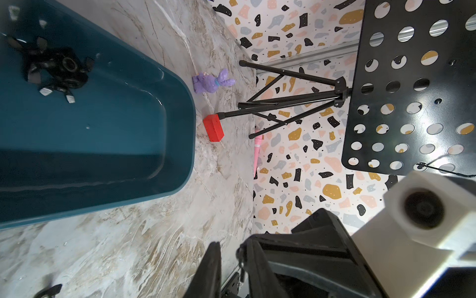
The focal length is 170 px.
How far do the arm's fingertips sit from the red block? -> Around 31.9 centimetres
